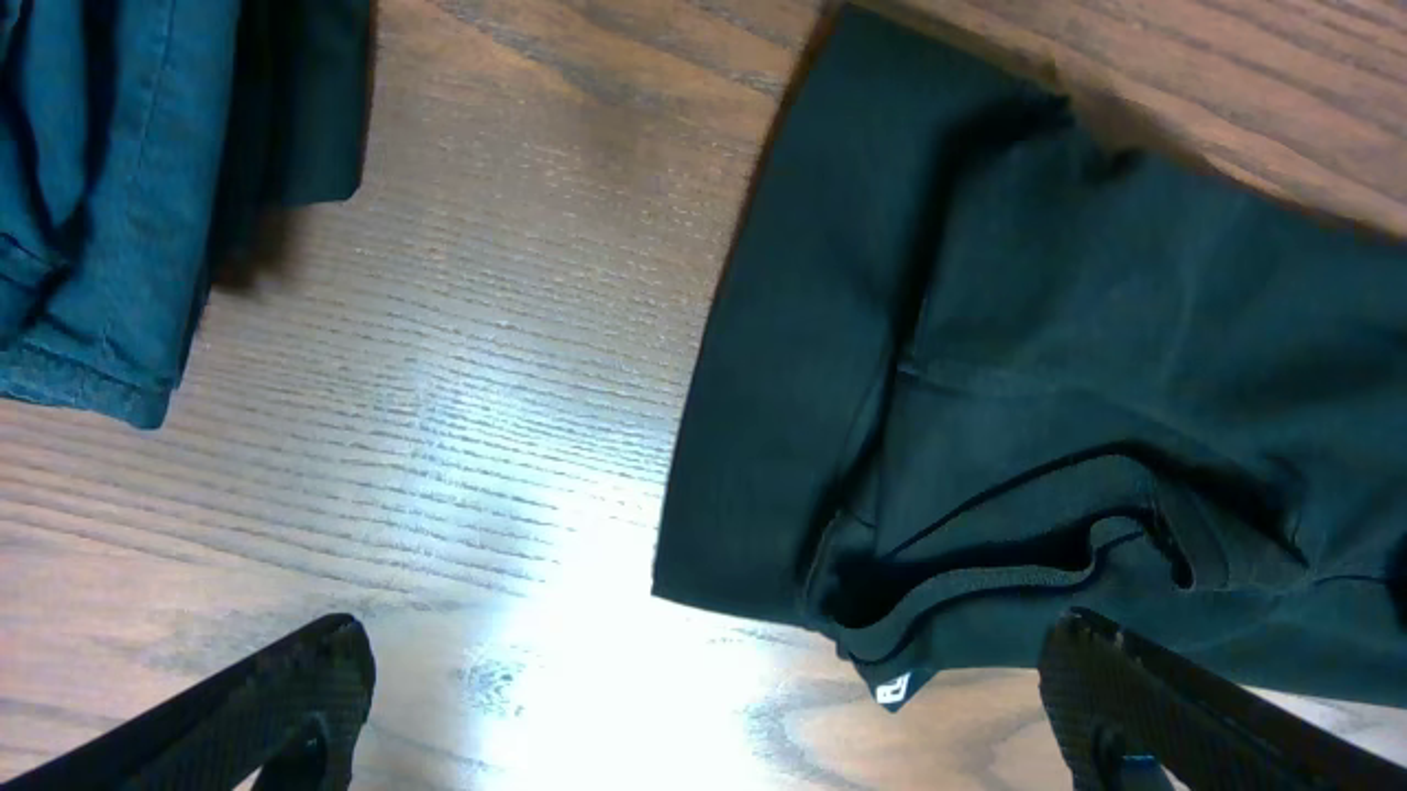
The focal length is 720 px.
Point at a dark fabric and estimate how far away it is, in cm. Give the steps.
Pixel: (1047, 407)
Opposite edges: (982, 664), (1199, 174)
Span in pixels = √((1199 − 982)² + (664 − 174)²) = 536 px
Real span ≈ 19.1 cm
Depth = focal length × real span / span in pixels = 720 × 19.1 / 536 = 25.7 cm
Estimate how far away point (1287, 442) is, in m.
0.269
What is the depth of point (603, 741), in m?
0.288
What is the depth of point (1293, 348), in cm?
26.6
